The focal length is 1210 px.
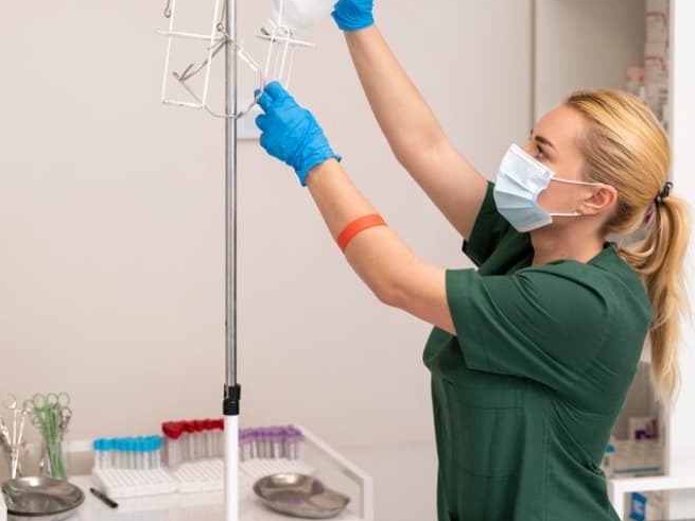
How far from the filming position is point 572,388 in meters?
1.64

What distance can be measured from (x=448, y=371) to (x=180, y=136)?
1263 millimetres

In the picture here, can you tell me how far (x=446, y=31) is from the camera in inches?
117

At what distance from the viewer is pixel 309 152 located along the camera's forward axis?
162cm

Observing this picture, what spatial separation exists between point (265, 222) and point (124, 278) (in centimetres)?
35

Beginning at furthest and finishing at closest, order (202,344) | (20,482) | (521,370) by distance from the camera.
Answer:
(202,344) → (20,482) → (521,370)

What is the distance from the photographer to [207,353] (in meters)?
2.81

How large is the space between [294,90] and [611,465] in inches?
46.8

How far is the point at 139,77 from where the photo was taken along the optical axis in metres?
2.73

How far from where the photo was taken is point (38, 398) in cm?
270

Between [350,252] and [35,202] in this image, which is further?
[35,202]

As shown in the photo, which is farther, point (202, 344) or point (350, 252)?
point (202, 344)

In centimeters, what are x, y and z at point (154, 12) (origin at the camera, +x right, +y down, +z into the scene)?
(-43, -56, 272)

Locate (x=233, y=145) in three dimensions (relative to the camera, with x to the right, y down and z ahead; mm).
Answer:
(-150, -152, 1602)

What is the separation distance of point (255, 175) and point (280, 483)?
80 centimetres

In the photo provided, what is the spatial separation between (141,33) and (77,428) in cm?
90

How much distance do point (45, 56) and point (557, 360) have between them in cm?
153

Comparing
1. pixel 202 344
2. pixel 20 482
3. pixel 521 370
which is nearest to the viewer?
pixel 521 370

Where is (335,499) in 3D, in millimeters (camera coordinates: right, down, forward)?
(-22, 452, 2297)

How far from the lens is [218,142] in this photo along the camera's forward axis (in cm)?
279

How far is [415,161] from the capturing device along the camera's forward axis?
191 cm

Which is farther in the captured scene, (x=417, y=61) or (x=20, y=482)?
(x=417, y=61)

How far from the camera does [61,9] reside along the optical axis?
2.67 metres
